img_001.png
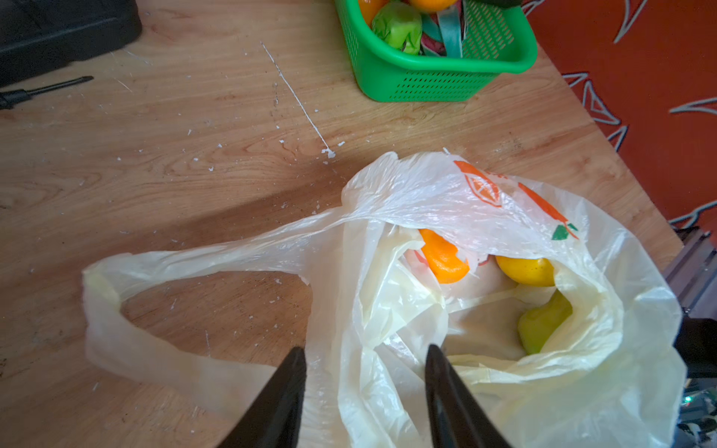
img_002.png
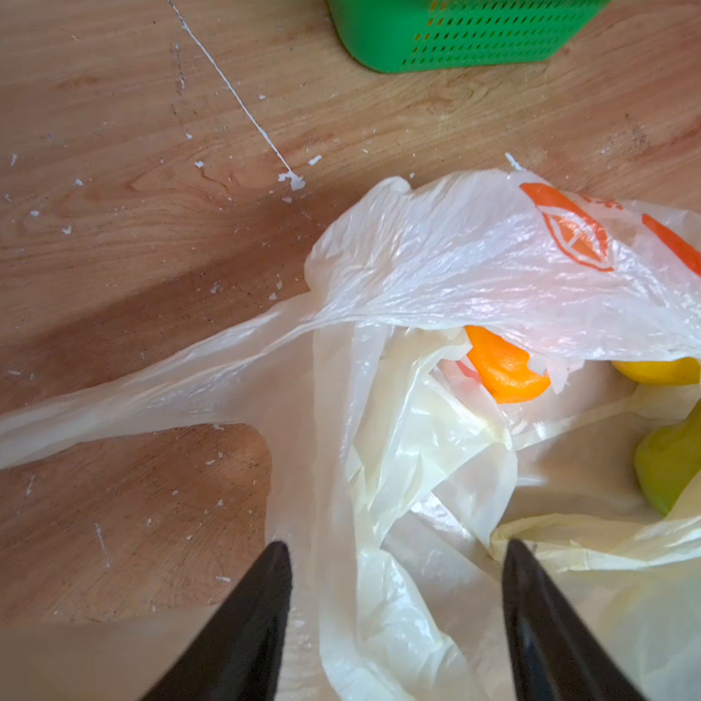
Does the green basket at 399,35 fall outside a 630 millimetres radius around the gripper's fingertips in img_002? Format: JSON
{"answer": false}
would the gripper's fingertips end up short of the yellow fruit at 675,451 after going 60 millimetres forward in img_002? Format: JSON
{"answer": true}
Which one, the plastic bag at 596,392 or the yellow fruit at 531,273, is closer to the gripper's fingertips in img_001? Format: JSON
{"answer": "plastic bag"}
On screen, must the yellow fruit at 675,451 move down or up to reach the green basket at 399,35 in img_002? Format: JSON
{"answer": "up"}
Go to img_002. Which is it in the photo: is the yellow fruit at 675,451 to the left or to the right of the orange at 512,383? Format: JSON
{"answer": "right"}
